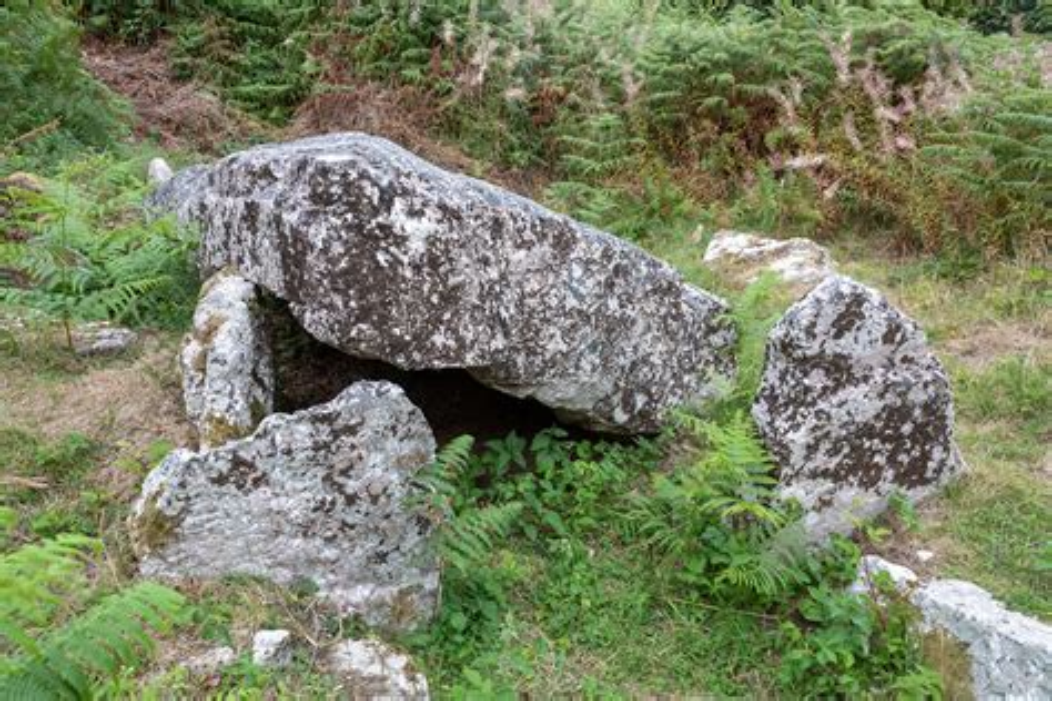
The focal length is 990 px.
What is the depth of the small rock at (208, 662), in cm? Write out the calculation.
Edge pixels: (188, 671), (233, 648)
Real size ≈ 18.8 cm
Size in the image = sqrt((233 - 188)^2 + (671 - 648)^2) = 51 px
Distance = focal length * real size / size in the image = 990 * 18.8 / 51 = 364.9 cm
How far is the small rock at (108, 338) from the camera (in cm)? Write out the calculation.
Edge pixels: (71, 341), (137, 334)
Real size ≈ 36.6 cm
Size in the image = sqrt((137 - 71)^2 + (341 - 334)^2) = 66 px
Distance = focal length * real size / size in the image = 990 * 36.6 / 66 = 549.0 cm
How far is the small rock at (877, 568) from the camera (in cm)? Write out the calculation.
Edge pixels: (852, 582), (918, 581)
Real size ≈ 29.8 cm
Size in the image = sqrt((918 - 852)^2 + (582 - 581)^2) = 66 px
Distance = focal length * real size / size in the image = 990 * 29.8 / 66 = 447.0 cm
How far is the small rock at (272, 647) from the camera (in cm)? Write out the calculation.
Edge pixels: (251, 647), (292, 647)
Real size ≈ 15.7 cm
Size in the image = 292 - 251 = 41 px
Distance = focal length * real size / size in the image = 990 * 15.7 / 41 = 379.1 cm
